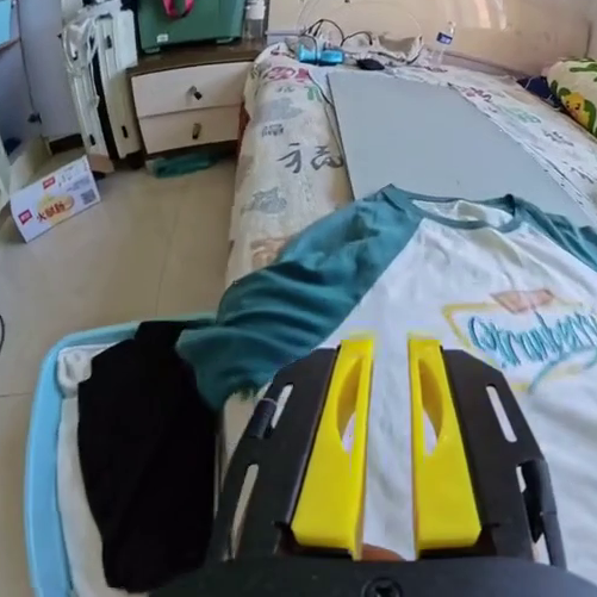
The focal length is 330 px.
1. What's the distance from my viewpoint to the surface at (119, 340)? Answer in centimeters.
56.2
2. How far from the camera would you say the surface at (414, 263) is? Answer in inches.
14.1
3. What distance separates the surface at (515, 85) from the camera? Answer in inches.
51.6
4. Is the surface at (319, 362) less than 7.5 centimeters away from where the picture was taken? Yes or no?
no
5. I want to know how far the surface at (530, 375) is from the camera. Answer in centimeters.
25.2
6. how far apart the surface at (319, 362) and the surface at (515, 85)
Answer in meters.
1.984
